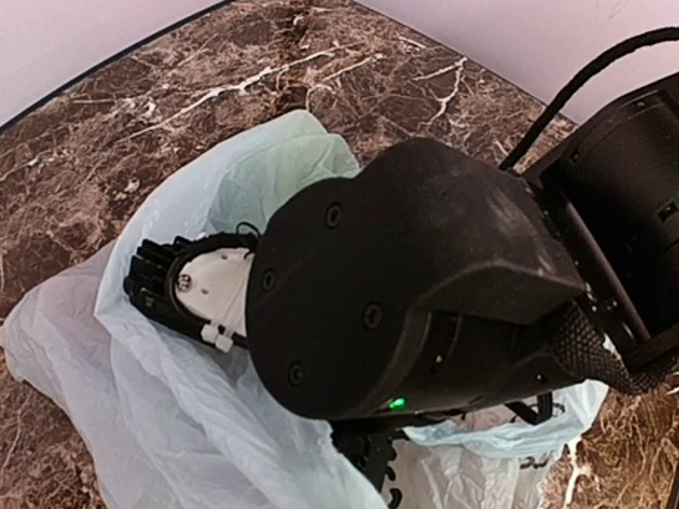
For this image, determine the depth of the point at 416,371. Answer in millimeters. Roughly is fine. Digits only.
103

Please estimate how far the point at 569,487 lies from the point at 662,455. Answer in millimeters. Roughly is fine. Digits only.
108

Work out how far the point at 569,487 is from the camera's viewpoint. Answer in millimeters. Roughly is fine. Digits only.
322

